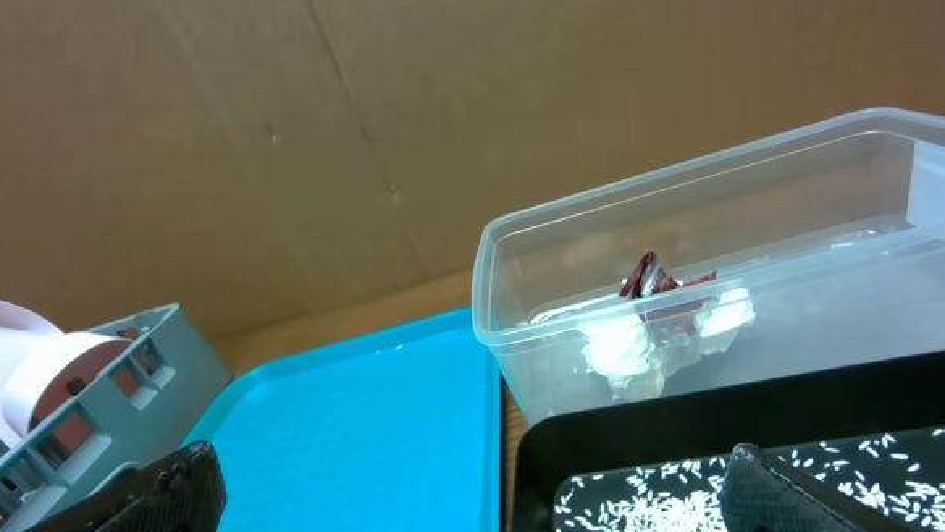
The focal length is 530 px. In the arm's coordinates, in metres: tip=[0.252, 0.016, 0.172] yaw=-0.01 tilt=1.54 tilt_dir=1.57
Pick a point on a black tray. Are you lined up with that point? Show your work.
Black tray: pixel (921, 392)
Going straight down, the gripper lands: below the picture
Offset right in the picture ≈ 0.184 m
Offset up in the picture ≈ 0.139 m
Picture right, in the arm's axes = (cos(yaw), sin(yaw)) = (cos(-0.01), sin(-0.01)) = (1.000, -0.010)
Picture up, in the arm's axes = (-sin(yaw), cos(yaw)) = (0.010, 1.000)
Move = offset right × picture right + offset up × picture up = 0.184 × (1.000, -0.010) + 0.139 × (0.010, 1.000) = (0.185, 0.137) m
Target = tip + move = (0.252, 0.016) + (0.185, 0.137) = (0.437, 0.153) m
Distance to move = √(0.185² + 0.137²) = 0.230 m
Lined up (within 0.02 m)? 0.230 ≥ 0.02, so no
